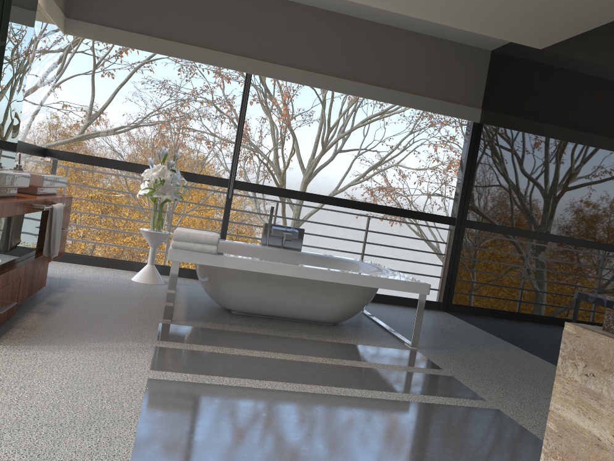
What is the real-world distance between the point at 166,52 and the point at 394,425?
4299 mm

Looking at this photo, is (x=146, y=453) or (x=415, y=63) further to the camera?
(x=415, y=63)

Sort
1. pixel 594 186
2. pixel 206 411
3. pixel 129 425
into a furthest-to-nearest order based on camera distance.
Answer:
pixel 594 186
pixel 206 411
pixel 129 425

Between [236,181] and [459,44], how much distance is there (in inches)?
115

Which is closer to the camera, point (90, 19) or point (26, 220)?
point (26, 220)

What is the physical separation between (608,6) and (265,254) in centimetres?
339

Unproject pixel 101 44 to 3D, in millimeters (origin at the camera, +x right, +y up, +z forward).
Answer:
(-2862, 2586, 7600)

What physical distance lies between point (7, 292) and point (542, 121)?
4.54 meters

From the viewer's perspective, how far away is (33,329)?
3107 mm

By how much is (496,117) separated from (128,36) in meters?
3.86

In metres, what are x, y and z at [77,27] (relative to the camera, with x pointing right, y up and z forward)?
(-2.19, 1.94, 5.23)

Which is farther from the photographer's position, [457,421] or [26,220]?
[26,220]

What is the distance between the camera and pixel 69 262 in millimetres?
5418

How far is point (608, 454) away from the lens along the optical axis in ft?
5.21

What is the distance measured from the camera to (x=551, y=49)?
5088mm

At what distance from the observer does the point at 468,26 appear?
16.3ft

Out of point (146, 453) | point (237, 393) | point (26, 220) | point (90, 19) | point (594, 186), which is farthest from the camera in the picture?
point (90, 19)

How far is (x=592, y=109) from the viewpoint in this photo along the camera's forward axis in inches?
175

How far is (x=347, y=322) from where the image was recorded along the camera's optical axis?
4773mm

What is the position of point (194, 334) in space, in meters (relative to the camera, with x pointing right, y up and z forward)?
(-0.73, -0.67, 3.55)

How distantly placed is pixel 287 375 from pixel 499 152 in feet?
12.3

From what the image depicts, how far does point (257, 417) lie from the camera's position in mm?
2382

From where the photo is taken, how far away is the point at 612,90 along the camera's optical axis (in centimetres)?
425
